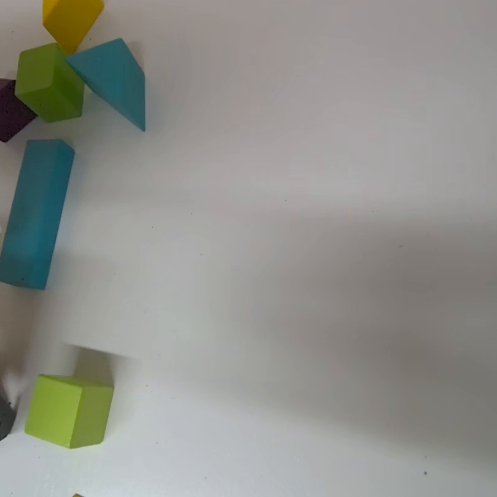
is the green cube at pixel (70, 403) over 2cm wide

Yep

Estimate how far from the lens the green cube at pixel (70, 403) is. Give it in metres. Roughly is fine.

0.21

